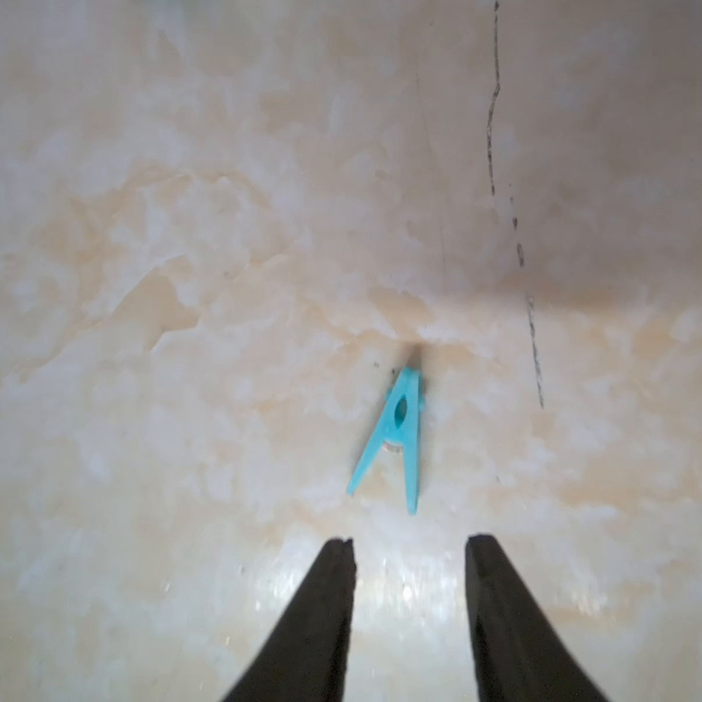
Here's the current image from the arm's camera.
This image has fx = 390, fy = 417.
How far do the fingertips need to slide left or right to match up with the teal clothespin seen at (399, 422), in millimetres?
left: 3
I'd like the distance from the camera to the teal clothespin seen at (399, 422). (Unit: millimetres)
162
